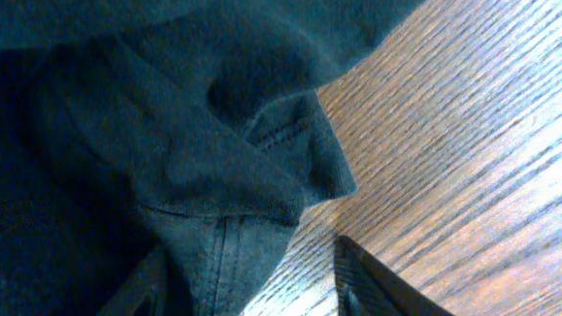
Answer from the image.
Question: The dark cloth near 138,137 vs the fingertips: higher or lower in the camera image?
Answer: higher

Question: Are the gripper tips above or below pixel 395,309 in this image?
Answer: above

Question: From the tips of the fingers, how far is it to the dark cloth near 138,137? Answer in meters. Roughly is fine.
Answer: 0.05

